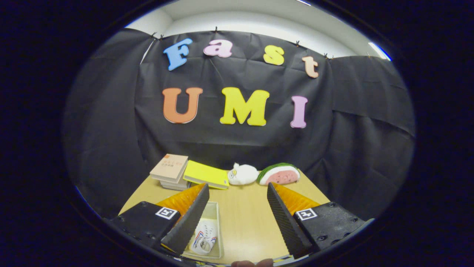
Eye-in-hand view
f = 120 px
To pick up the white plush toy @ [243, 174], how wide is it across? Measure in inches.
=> around 7.6 in
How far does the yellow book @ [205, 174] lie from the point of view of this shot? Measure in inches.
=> around 24.4 in
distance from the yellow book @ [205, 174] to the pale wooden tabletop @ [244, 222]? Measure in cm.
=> around 36.7 cm
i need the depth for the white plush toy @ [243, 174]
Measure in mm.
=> around 678 mm
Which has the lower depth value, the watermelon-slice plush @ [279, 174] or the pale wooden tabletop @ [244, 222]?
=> the pale wooden tabletop
